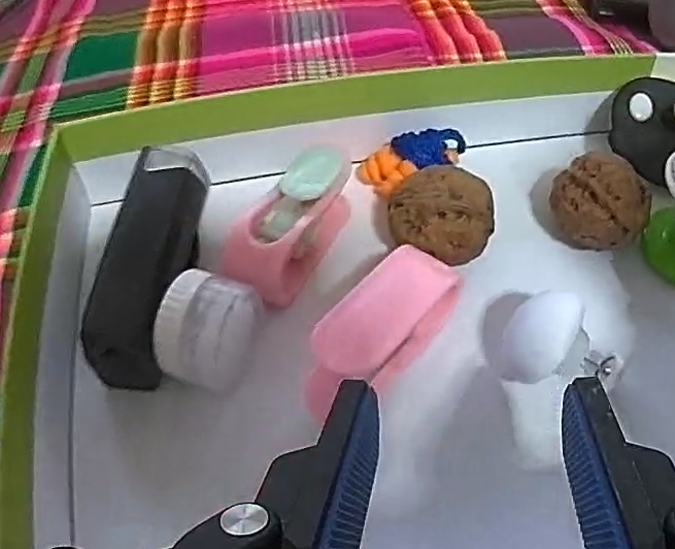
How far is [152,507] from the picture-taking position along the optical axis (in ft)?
0.47

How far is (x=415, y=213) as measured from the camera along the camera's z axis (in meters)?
0.17

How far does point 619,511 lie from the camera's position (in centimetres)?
7.6

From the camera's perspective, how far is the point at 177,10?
29.0 cm

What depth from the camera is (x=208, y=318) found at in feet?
0.48

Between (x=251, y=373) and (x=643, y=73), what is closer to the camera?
(x=251, y=373)

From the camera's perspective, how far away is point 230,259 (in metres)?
0.17

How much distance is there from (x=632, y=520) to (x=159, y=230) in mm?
129

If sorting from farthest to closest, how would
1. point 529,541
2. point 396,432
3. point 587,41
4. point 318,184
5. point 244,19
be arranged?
point 244,19 → point 587,41 → point 318,184 → point 396,432 → point 529,541

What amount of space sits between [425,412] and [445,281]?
33 millimetres

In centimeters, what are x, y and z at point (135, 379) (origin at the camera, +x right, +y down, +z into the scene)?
(-5.2, 2.6, 15.5)

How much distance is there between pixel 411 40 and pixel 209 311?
0.545ft

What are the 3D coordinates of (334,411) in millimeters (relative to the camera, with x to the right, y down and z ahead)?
(-1, 24, 109)

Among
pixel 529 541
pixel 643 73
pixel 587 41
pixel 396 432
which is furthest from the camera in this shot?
pixel 587 41

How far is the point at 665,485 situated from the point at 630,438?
70mm

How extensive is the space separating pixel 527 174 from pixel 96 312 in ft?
0.46

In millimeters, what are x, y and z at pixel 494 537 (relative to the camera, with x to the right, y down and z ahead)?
(34, 61, 134)

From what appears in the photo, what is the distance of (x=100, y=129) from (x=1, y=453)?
0.10 m

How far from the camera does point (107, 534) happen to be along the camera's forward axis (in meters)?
0.14

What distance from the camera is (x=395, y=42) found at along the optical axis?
0.26 metres

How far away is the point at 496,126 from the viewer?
8.03 inches

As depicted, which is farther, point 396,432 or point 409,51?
point 409,51

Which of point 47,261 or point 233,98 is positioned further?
point 233,98
